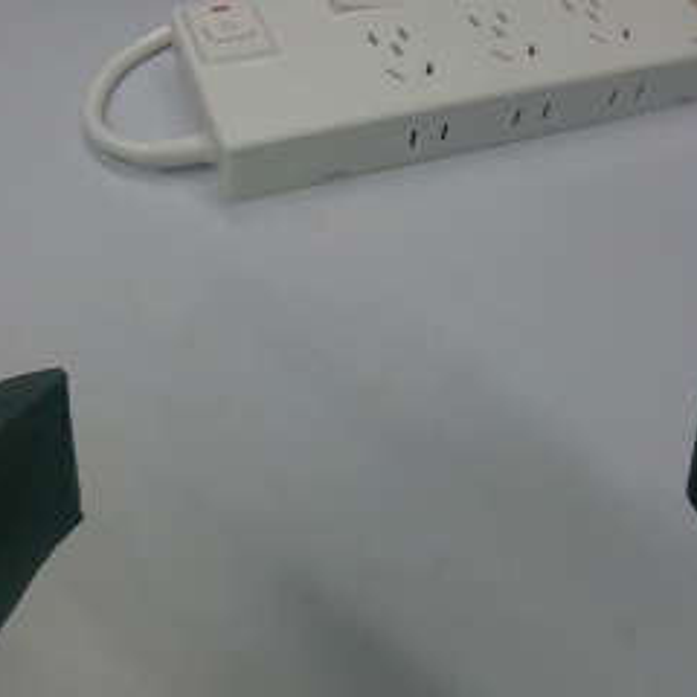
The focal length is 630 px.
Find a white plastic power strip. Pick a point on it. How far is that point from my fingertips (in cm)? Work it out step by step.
Where the fingertips would meet: pixel (371, 384), depth ≈ 11.2 cm
White plastic power strip: pixel (349, 88), depth ≈ 22.3 cm
Forward = object depth - fingertip depth = 22.3 - 11.2 = 11.1 cm
Right of the fingertips ≈ 0.1 cm
Down from the fingertips ≈ -9.8 cm
Total distance = √(forward² + right² + down²) = √(11.1² + 0.1² + (-9.8)²) = 14.8 cm
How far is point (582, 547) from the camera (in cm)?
16.6
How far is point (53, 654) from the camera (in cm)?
14.6
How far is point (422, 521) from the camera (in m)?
0.168
